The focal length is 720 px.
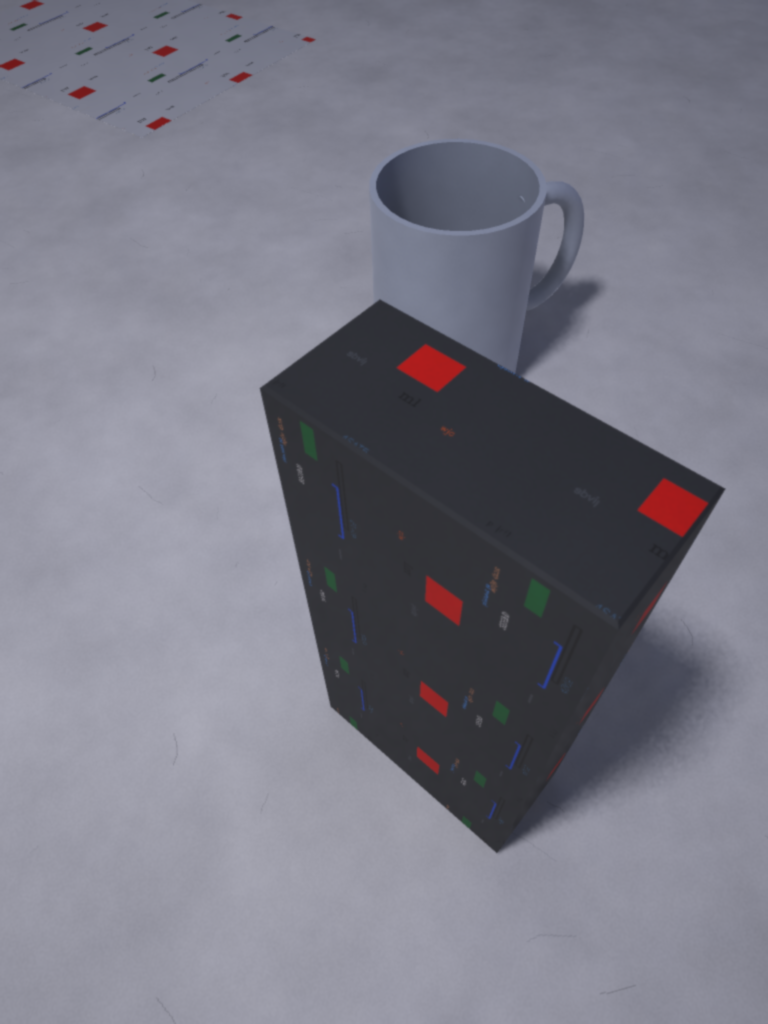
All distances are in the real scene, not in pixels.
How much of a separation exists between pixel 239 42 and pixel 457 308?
0.492 m

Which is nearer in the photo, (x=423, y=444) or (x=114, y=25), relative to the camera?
(x=423, y=444)

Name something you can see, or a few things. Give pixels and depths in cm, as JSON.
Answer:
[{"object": "box", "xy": [468, 554], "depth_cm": 12.7}]

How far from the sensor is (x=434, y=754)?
22.5 centimetres

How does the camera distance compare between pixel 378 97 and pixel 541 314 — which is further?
pixel 378 97

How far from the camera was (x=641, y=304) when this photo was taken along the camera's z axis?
0.423 metres

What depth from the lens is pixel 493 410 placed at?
136 millimetres

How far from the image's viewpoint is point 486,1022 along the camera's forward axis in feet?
0.734

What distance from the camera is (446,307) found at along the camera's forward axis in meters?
0.321

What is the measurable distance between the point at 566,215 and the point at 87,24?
0.581m

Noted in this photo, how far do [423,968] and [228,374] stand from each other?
294mm

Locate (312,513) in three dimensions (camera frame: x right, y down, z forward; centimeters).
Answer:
(-1.6, 0.0, 16.6)

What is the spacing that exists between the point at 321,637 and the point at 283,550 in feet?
0.346

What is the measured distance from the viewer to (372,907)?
24.3 centimetres

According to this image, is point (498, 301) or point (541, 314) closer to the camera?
point (498, 301)

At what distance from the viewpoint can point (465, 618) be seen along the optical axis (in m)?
0.145

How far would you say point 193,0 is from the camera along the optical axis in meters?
0.705

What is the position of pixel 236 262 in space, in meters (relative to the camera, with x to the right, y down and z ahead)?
(-0.094, -0.158, 0.455)
